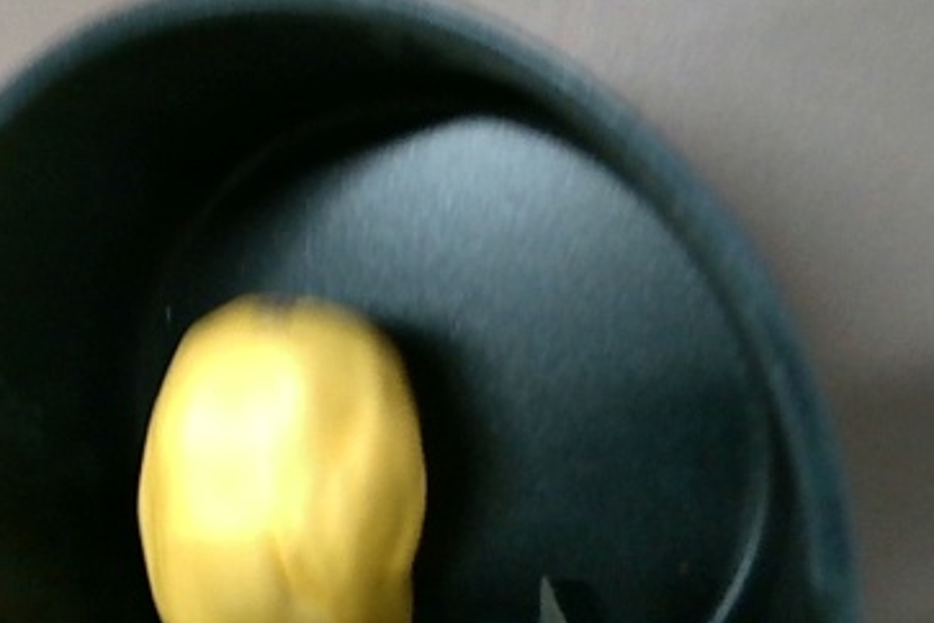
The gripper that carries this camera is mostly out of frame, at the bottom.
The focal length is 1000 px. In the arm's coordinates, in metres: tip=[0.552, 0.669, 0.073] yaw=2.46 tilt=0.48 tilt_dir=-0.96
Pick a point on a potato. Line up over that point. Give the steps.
Potato: pixel (281, 503)
Spot straight below the gripper: (313, 562)
Gap right in the picture: about -0.005 m
Gap up in the picture: about 0.011 m
Picture right, in the arm's axes = (cos(yaw), sin(yaw)) = (cos(2.46), sin(2.46)) = (-0.777, 0.630)
Picture up, in the arm's axes = (-sin(yaw), cos(yaw)) = (-0.630, -0.777)
Move = gap right * picture right + gap up * picture up = -0.005 * (-0.777, 0.630) + 0.011 * (-0.630, -0.777) = (-0.003, -0.012) m
Target = tip + move = (0.552, 0.669) + (-0.003, -0.012) = (0.549, 0.657) m
Length of the move = sqrt((-0.003)^2 + (-0.012)^2) = 0.012 m
Already lined up (within 0.02 m)? 0.012 < 0.02, so yes
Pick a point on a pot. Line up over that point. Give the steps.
Pot: pixel (9, 364)
Spot straight below the gripper: (313, 562)
Gap right in the picture: about -0.080 m
Gap up in the picture: about 0.033 m
Picture right, in the arm's axes = (cos(yaw), sin(yaw)) = (cos(2.46), sin(2.46)) = (-0.777, 0.630)
Picture up, in the arm's axes = (-sin(yaw), cos(yaw)) = (-0.630, -0.777)
Move = gap right * picture right + gap up * picture up = -0.080 * (-0.777, 0.630) + 0.033 * (-0.630, -0.777) = (0.041, -0.076) m
Target = tip + move = (0.552, 0.669) + (0.041, -0.076) = (0.593, 0.593) m
Length of the move = sqrt(0.041^2 + (-0.076)^2) = 0.086 m
Already lined up (within 0.02 m)? 0.086 >= 0.02, so no
